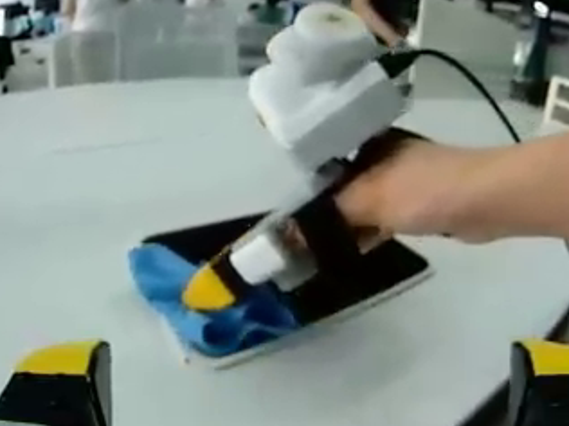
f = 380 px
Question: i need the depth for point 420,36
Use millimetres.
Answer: The depth is 1094 millimetres.

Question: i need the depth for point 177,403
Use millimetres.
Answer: The depth is 200 millimetres.

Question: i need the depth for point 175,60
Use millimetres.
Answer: The depth is 1171 millimetres.

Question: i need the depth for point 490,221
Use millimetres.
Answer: The depth is 160 millimetres.

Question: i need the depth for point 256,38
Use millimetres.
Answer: The depth is 3099 millimetres.

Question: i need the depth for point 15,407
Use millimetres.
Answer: The depth is 67 millimetres.

